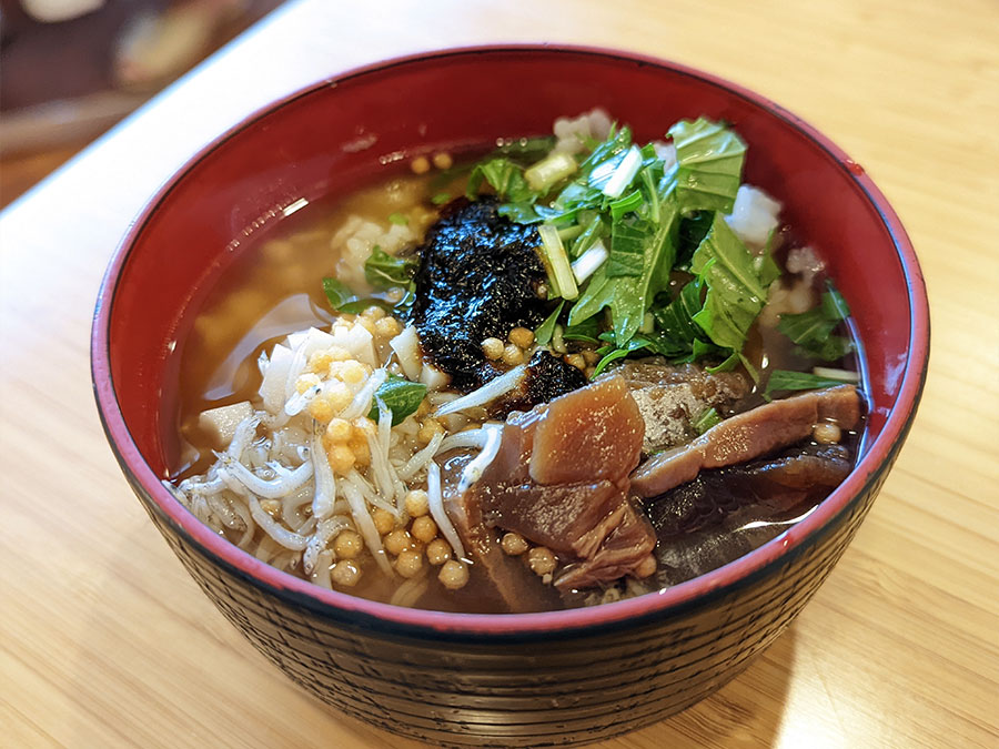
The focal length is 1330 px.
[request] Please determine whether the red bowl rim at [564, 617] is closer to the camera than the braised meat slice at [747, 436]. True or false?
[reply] true
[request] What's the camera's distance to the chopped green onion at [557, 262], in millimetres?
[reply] ~232 millimetres
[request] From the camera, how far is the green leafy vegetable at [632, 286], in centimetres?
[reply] ~22.4 centimetres
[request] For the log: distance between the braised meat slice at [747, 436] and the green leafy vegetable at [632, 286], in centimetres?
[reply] ~3.5 centimetres
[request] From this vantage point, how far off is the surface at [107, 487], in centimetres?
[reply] ~23.3 centimetres
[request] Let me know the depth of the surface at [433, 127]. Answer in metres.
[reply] ~0.261 metres
